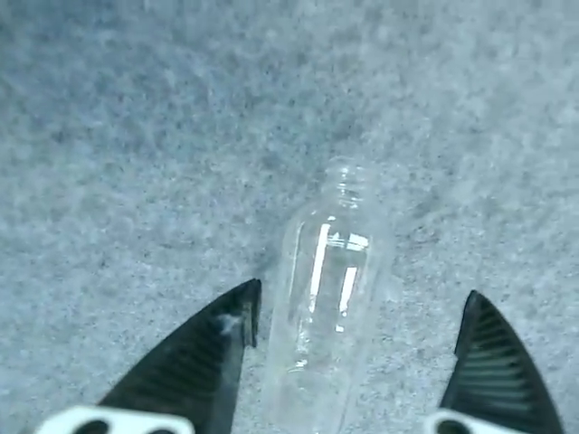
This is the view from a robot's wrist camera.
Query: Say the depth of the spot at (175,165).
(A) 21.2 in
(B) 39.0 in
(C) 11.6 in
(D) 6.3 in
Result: D
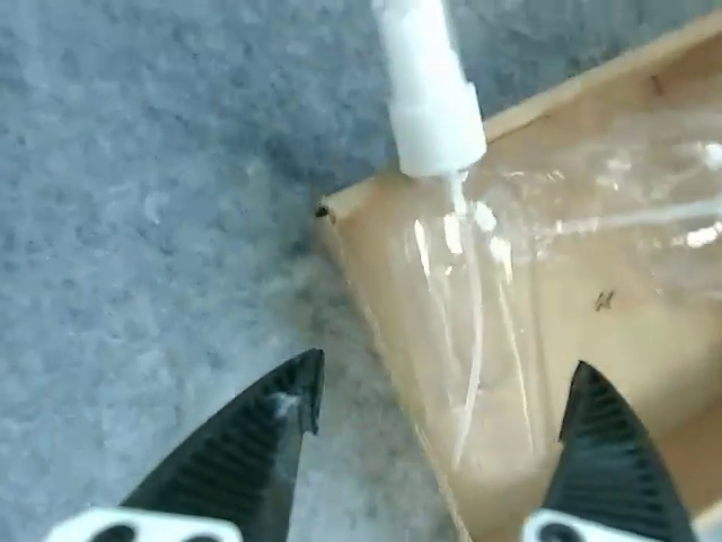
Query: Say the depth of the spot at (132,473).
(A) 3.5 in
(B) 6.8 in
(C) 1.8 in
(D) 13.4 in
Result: B
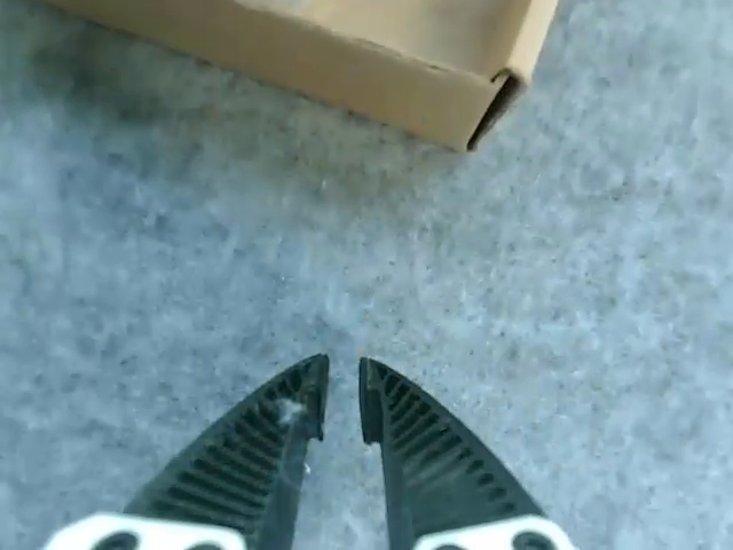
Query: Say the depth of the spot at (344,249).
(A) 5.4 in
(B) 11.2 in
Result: A
